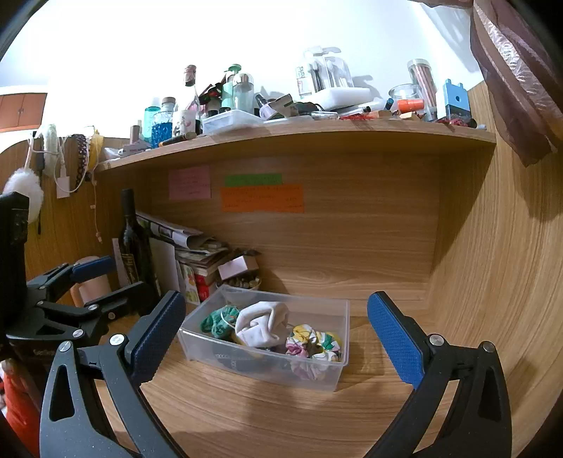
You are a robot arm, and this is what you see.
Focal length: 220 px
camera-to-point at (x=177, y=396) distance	225 millimetres
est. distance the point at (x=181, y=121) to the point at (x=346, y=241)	409 millimetres
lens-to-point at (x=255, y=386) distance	261 millimetres
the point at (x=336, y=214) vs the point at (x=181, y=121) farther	the point at (x=336, y=214)
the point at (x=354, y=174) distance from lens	424 millimetres
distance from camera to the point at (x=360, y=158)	411 millimetres
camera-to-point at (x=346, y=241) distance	463 millimetres
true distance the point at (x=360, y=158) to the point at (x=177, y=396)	540 millimetres
